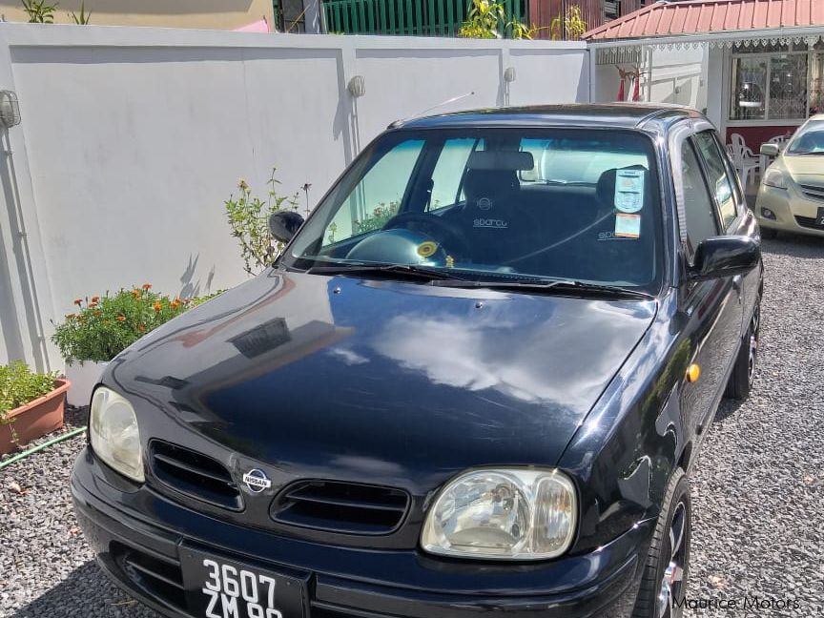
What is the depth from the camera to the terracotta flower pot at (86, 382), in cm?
478.9
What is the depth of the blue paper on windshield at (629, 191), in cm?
308.8
